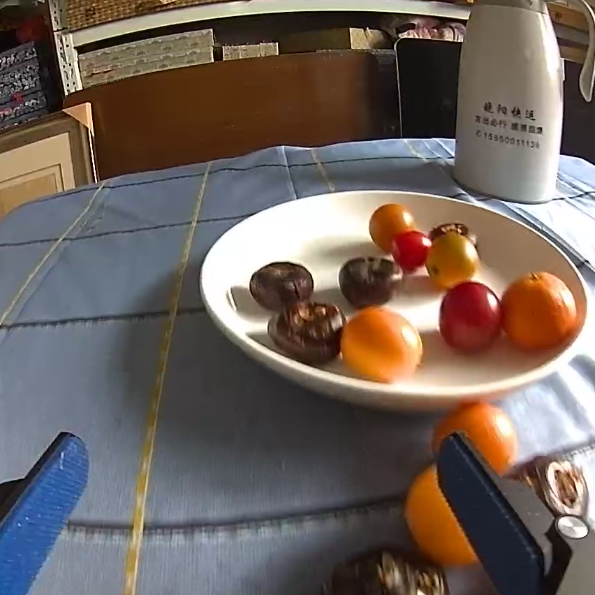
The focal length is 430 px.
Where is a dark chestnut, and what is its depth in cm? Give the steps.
Location: (370, 282)
Edges: (339, 282), (400, 282)
Size in the image = 400 - 339 = 61 px
True size ~ 3.9 cm
Depth = focal length * true size / size in the image = 430 * 3.9 / 61 = 27.5 cm
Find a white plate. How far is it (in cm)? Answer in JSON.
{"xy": [320, 231], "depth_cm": 35.6}
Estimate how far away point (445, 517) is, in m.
0.126
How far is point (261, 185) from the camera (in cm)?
51.8
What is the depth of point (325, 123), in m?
1.138
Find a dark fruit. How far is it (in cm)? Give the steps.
Location: (281, 285)
Edges: (252, 296), (310, 272)
Size in the image = sqrt((310 - 252)**2 + (296 - 272)**2) = 63 px
True size ~ 4.0 cm
Depth = focal length * true size / size in the image = 430 * 4.0 / 63 = 27.3 cm
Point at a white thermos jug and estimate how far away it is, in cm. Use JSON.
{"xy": [510, 80], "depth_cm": 36.4}
